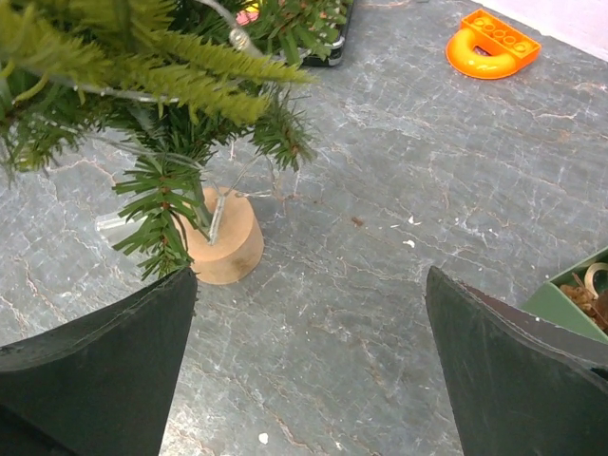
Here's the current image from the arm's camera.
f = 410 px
the green ornament box at (569, 306) z distance from camera (centimeters) = 26.7
depth reading for the spot at (58, 332) (centimeters) = 9.1
range to the spot at (456, 84) (centimeters) = 47.7
point-to-point distance the spot at (456, 84)–the green ornament box at (569, 306) (centimeters) = 30.5
